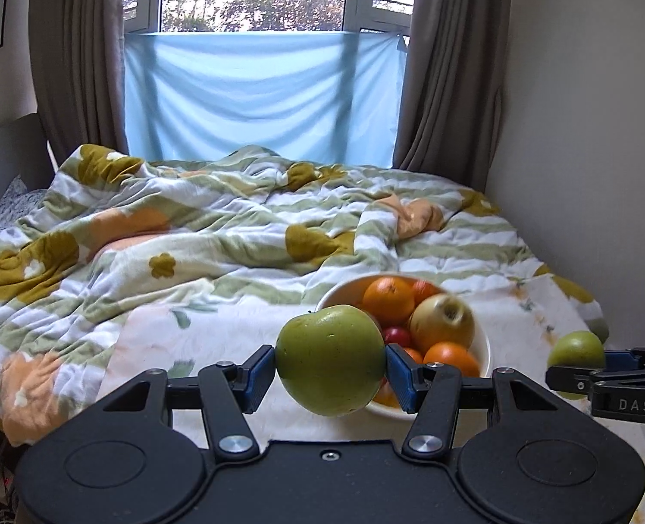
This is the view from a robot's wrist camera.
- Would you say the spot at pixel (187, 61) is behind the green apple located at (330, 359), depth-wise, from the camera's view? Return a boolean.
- true
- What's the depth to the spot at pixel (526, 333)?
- 36.6 cm
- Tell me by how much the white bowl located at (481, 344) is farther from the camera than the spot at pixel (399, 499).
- 27.0 cm
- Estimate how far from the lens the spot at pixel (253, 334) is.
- 34.6 cm
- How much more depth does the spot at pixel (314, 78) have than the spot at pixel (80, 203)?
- 49.2 cm
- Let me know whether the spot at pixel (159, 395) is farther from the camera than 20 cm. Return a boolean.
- false
